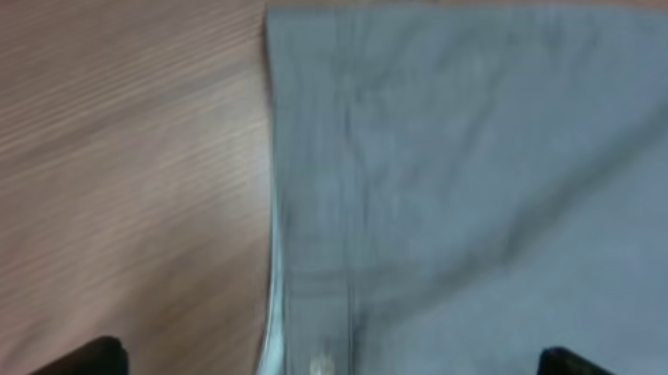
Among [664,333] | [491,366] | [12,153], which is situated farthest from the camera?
[664,333]

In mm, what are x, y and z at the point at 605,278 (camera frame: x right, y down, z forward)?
(182, 61, 292)

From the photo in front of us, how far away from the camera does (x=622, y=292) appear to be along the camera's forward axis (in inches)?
11.52

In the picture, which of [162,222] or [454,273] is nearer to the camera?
[162,222]

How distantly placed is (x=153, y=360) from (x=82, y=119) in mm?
143

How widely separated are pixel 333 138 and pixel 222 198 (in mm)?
76

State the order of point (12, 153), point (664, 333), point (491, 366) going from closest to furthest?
point (12, 153), point (491, 366), point (664, 333)

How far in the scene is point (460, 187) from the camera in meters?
0.284

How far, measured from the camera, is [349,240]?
0.269m

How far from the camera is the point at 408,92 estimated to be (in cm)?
28.6

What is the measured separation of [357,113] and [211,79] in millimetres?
91

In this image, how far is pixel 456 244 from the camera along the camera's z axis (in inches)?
10.97

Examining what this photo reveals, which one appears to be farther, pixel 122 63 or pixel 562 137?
pixel 562 137

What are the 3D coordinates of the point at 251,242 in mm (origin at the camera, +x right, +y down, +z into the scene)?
(-48, 32, 260)

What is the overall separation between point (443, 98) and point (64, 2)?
0.235 meters

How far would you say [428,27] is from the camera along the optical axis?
0.964 feet

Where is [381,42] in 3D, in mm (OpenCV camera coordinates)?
(30, -92, 288)

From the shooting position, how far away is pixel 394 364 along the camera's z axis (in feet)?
0.865

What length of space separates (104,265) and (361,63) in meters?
0.194

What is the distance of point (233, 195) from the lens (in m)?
0.261

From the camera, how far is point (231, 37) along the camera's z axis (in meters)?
0.273

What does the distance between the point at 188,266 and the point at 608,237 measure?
27.3 centimetres

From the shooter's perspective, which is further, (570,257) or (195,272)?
(570,257)
